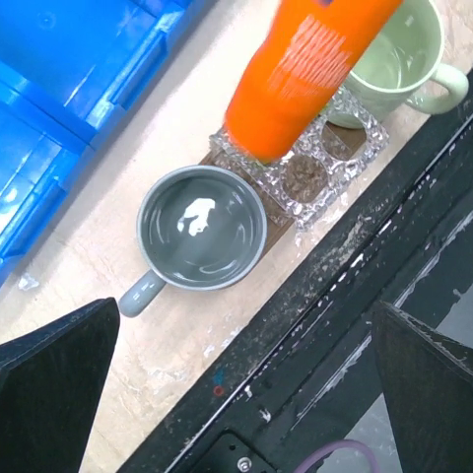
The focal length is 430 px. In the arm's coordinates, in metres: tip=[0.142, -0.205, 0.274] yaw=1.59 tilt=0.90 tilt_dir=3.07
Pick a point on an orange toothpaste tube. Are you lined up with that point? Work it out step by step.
Orange toothpaste tube: pixel (324, 30)
Spot straight below the gripper: (226, 283)
Gap right in the picture ≈ 0.019 m
Gap up in the picture ≈ 0.082 m
Picture right, in the arm's axes = (cos(yaw), sin(yaw)) = (cos(1.59), sin(1.59)) = (-0.019, 1.000)
Picture up, in the arm's axes = (-sin(yaw), cos(yaw)) = (-1.000, -0.019)
Move = gap right · picture right + gap up · picture up = 0.019 · (-0.019, 1.000) + 0.082 · (-1.000, -0.019) = (-0.082, 0.017) m
Target = tip + move = (0.142, -0.205) + (-0.082, 0.017) = (0.060, -0.188) m
Length of the move = √((-0.082)² + 0.017²) = 0.084 m
Lined up (within 0.02 m)? 0.084 ≥ 0.02, so no
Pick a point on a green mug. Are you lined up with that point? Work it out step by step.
Green mug: pixel (399, 63)
Spot straight below the gripper: (226, 283)
Gap right in the picture ≈ 0.162 m
Gap up in the picture ≈ 0.202 m
Picture right, in the arm's axes = (cos(yaw), sin(yaw)) = (cos(1.59), sin(1.59)) = (-0.019, 1.000)
Picture up, in the arm's axes = (-sin(yaw), cos(yaw)) = (-1.000, -0.019)
Move = gap right · picture right + gap up · picture up = 0.162 · (-0.019, 1.000) + 0.202 · (-1.000, -0.019) = (-0.205, 0.158) m
Target = tip + move = (0.142, -0.205) + (-0.205, 0.158) = (-0.063, -0.047) m
Length of the move = √((-0.205)² + 0.158²) = 0.259 m
Lined up (within 0.02 m)? 0.259 ≥ 0.02, so no
